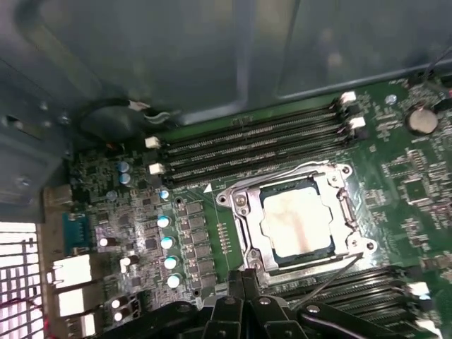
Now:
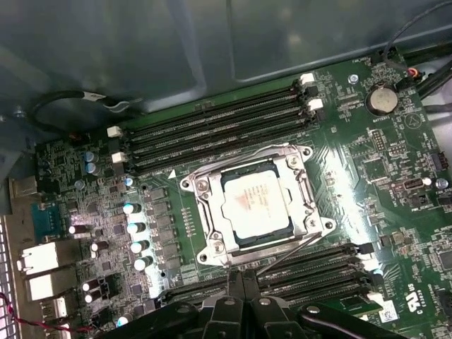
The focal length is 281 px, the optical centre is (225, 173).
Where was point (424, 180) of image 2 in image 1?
out of view
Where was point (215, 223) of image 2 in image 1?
[253, 240]
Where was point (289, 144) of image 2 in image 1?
[328, 161]
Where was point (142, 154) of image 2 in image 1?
[178, 166]
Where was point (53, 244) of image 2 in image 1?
[87, 256]
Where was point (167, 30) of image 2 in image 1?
[227, 41]
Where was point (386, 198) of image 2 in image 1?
[428, 220]
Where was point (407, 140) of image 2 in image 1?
[448, 162]
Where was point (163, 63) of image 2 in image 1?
[213, 75]
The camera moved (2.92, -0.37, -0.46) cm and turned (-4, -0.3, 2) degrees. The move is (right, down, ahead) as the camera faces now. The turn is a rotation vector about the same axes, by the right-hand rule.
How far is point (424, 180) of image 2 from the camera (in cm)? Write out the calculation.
Same point in image 1: out of view, so can't triangulate
Depth by eye ≈ 19.3 cm
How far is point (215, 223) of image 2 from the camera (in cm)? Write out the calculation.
Same point in image 1: (253, 240)
Lens distortion: small
Without the rotation = (253, 240) rotated by (4, 0.3, -2) degrees = (256, 219)
Disparity in x = 256 - 215 = 41 px
Pixels from centre = 256 - 225 = 31 px
Depth = (focal length × move right - pixels from centre × move ahead) / disparity = (281 × 2.92 - 31 × (-0.46)) / 41 = (820.52 - (-14.26)) / 41 = 834.78 / 41 = 20.4 cm
